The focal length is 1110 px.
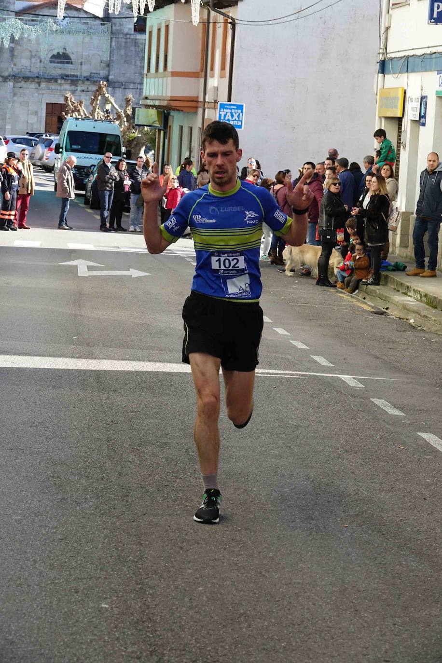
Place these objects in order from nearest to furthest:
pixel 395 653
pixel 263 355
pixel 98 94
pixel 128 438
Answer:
1. pixel 395 653
2. pixel 128 438
3. pixel 263 355
4. pixel 98 94

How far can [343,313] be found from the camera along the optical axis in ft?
50.6

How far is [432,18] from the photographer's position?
744 inches

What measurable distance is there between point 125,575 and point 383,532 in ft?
4.86

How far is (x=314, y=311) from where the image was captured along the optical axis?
50.7 feet

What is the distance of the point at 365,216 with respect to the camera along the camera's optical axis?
1762cm

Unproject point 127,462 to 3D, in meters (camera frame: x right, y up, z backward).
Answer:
(-0.56, -0.79, -6.70)

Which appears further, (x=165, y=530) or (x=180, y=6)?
(x=180, y=6)

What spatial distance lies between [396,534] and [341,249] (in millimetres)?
14769

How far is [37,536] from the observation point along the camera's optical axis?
17.3ft

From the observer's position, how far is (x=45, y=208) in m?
35.2

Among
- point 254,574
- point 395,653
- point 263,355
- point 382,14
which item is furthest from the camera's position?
point 382,14

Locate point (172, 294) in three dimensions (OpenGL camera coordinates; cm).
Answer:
(-70, 53, -1602)

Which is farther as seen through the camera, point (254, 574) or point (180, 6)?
point (180, 6)

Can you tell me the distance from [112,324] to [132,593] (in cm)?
814

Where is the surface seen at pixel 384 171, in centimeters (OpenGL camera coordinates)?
(275, 269, -1869)

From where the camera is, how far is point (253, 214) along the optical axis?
5.72 meters

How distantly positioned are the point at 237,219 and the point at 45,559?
76.9 inches

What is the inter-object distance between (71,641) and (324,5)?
3606cm

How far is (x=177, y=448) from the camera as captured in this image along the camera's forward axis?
23.3 feet

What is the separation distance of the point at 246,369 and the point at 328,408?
9.55 ft

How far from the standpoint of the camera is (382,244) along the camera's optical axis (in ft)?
58.6

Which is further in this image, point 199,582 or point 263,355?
point 263,355
